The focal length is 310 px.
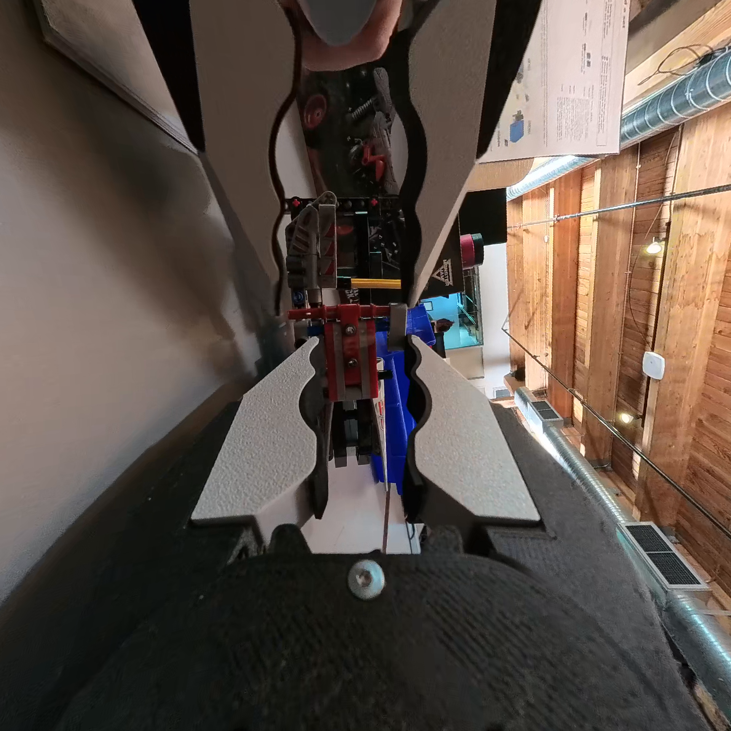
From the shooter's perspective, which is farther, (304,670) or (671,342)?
(671,342)

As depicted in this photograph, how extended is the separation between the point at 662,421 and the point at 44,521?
4.548m

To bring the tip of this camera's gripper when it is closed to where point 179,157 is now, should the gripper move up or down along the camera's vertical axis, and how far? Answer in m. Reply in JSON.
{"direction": "up", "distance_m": 0.069}

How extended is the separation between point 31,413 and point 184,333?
0.052 meters

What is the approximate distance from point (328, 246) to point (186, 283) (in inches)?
2.58

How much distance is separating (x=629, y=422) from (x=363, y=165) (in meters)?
5.011

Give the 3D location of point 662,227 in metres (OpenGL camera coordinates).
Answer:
(3.171, 1.470, -3.277)

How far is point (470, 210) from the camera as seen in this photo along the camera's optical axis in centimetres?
152.7

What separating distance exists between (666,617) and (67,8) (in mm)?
4463

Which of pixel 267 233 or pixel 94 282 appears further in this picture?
pixel 267 233

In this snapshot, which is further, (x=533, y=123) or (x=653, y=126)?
(x=653, y=126)

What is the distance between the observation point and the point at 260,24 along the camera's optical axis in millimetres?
77

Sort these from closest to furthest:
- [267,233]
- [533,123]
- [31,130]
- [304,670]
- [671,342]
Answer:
[304,670] → [31,130] → [267,233] → [533,123] → [671,342]

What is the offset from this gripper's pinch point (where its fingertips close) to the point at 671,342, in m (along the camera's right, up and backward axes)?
(2.954, 0.208, -2.805)

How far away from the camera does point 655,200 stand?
2555 mm

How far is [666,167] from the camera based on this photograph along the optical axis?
3141mm

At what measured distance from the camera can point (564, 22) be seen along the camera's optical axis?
43.3 centimetres

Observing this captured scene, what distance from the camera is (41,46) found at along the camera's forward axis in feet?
0.257

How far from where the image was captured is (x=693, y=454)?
326.6 cm

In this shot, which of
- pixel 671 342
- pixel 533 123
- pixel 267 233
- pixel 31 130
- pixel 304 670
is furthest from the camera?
pixel 671 342

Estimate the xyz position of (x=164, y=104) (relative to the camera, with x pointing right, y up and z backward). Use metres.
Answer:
(-0.077, 0.100, -0.118)

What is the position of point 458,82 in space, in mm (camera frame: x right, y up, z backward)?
(28, 86, -93)

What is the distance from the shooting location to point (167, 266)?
10.9 cm

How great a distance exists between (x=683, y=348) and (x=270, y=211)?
4209 millimetres

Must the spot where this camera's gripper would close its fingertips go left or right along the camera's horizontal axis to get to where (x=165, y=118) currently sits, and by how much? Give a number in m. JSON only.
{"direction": "left", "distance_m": 0.076}

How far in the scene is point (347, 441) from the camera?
0.187 meters

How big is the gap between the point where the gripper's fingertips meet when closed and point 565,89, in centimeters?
58.5
